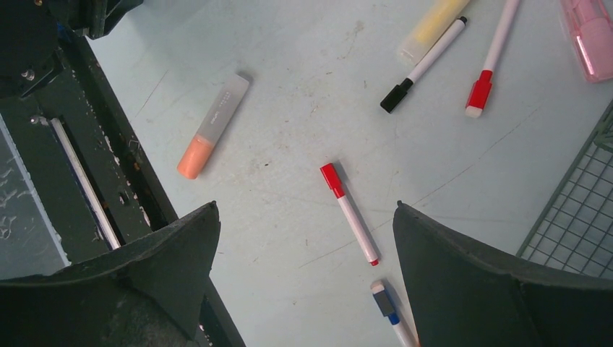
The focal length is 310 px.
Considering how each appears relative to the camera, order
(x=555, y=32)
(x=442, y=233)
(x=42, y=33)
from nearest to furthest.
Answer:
(x=442, y=233) → (x=42, y=33) → (x=555, y=32)

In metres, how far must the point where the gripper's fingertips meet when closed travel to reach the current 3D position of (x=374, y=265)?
0.168

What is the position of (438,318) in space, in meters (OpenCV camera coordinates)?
(0.041, 0.046, 0.099)

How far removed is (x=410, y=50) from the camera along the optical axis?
28.8cm

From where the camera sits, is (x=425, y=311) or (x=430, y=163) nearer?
(x=425, y=311)

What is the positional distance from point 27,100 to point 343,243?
1.378 feet

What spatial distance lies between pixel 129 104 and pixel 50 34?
6.66 inches

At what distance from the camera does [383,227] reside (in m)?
0.295

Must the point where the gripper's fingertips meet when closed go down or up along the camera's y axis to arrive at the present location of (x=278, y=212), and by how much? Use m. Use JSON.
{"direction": "down", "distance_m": 0.023}

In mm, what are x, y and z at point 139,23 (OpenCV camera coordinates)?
(-195, -172, 353)

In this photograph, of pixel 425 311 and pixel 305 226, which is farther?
pixel 305 226

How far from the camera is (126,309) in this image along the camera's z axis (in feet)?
0.234

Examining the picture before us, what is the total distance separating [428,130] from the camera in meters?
0.287

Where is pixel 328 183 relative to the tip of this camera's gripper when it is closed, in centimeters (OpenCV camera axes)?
(2.0, -0.8, 14.5)

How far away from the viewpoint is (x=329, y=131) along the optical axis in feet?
1.005

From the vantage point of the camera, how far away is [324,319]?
308mm

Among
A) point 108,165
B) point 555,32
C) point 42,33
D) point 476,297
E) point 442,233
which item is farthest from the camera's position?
point 108,165

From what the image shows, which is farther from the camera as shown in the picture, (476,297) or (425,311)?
(425,311)

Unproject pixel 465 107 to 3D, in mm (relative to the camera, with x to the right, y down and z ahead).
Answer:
(140, -59, 278)

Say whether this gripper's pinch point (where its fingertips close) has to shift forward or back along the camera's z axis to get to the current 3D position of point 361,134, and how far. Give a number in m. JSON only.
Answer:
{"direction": "forward", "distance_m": 0.150}

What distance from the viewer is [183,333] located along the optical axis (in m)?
0.104

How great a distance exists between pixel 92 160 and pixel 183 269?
0.340 meters

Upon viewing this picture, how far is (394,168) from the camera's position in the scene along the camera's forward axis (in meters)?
0.293

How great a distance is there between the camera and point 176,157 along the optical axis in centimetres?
34.3

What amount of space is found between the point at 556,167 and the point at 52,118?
21.28 inches

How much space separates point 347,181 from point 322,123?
0.062m

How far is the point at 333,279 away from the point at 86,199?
301mm
